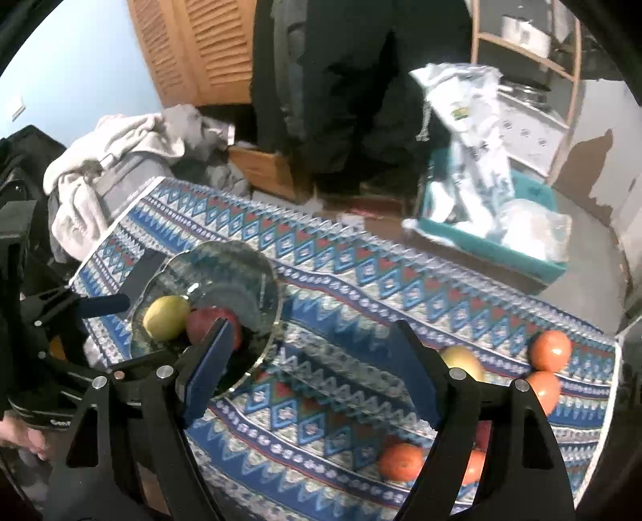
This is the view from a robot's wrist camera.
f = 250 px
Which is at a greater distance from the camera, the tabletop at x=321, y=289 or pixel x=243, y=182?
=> Pixel x=243, y=182
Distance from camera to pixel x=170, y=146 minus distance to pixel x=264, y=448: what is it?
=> 402 millimetres
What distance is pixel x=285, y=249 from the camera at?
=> 386 millimetres
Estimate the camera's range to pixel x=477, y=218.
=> 406 millimetres
